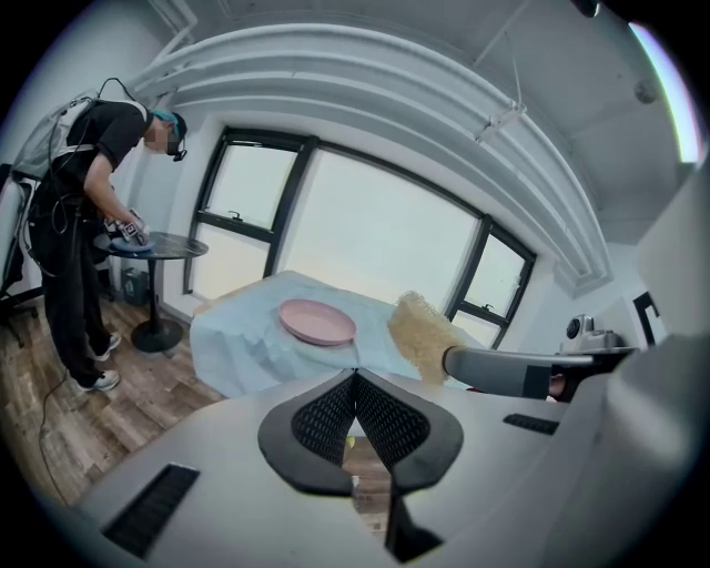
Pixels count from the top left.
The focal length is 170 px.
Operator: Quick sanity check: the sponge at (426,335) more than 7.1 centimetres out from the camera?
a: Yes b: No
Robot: a
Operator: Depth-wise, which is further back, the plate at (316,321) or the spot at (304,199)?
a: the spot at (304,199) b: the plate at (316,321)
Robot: a
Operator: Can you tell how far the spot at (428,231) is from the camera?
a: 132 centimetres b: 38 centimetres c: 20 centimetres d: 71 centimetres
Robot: a
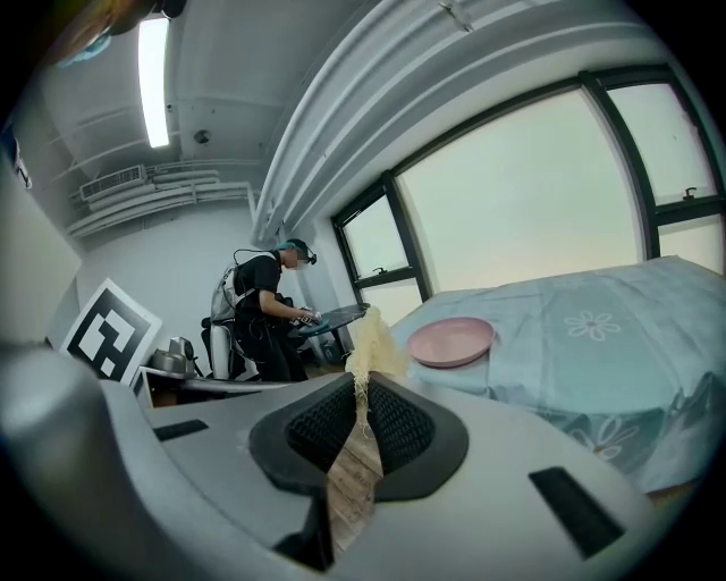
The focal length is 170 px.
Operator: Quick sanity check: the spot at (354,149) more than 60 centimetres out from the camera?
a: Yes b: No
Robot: a
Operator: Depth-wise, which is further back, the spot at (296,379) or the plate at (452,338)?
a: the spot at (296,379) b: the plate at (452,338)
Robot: a
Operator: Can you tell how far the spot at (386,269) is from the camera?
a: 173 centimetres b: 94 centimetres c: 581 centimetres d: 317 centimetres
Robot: a
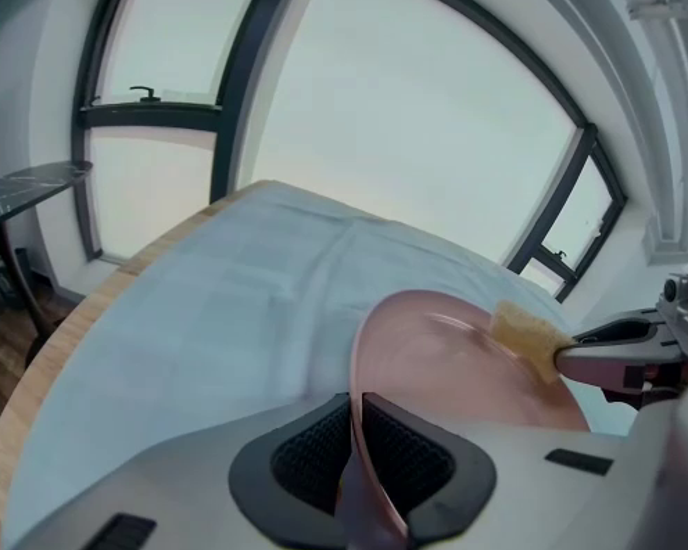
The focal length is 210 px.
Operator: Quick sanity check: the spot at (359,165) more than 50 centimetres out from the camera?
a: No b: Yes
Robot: b
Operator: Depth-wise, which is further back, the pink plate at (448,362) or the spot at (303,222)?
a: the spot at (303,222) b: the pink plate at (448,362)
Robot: a
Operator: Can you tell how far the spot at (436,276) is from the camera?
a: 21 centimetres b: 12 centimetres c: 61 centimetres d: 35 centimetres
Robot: d
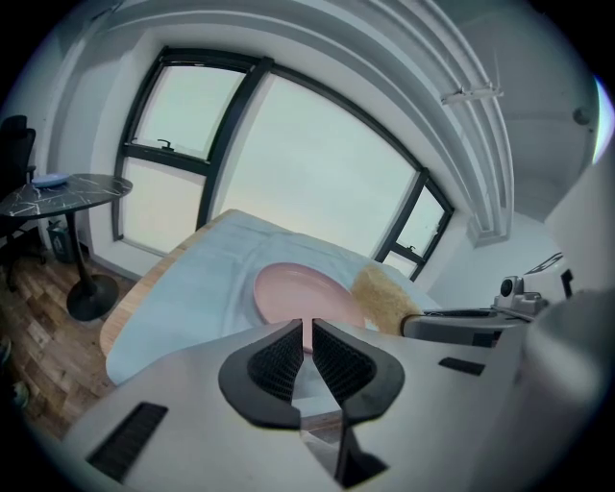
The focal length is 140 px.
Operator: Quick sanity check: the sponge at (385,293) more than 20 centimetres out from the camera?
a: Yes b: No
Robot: b
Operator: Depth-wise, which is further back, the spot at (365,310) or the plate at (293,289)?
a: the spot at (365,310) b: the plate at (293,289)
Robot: b
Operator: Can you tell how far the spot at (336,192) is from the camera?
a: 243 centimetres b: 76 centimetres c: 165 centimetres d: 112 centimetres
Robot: d
